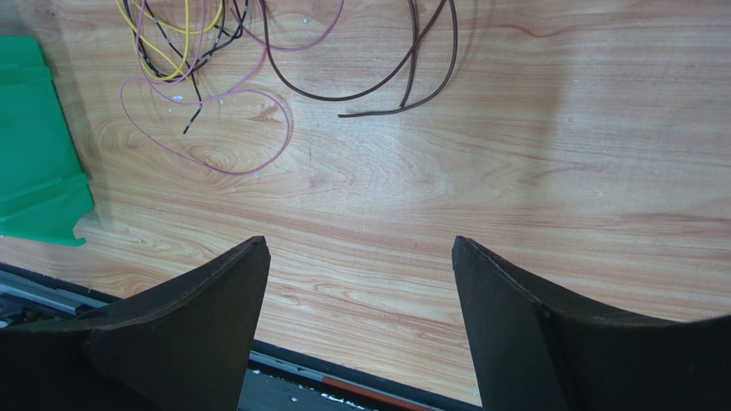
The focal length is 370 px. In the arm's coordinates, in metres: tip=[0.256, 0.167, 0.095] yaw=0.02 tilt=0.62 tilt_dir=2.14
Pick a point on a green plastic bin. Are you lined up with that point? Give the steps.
Green plastic bin: at (47, 201)
Spot straight below the gripper: (409, 186)
Error right in the picture ~ -0.287 m
Error up in the picture ~ -0.029 m
Picture right, in the arm's axes = (cos(yaw), sin(yaw)) = (cos(0.02), sin(0.02)) = (1.000, 0.020)
Picture up, in the arm's axes = (-sin(yaw), cos(yaw)) = (-0.020, 1.000)
Move = error right * picture right + error up * picture up = -0.287 * (1.000, 0.020) + (-0.029) * (-0.020, 1.000) = (-0.286, -0.035) m
New position = tip + move = (0.256, 0.167) + (-0.286, -0.035) = (-0.030, 0.132) m
Length of the move = sqrt((-0.286)**2 + (-0.035)**2) = 0.288 m
Lined up (within 0.02 m)? 0.288 >= 0.02, so no
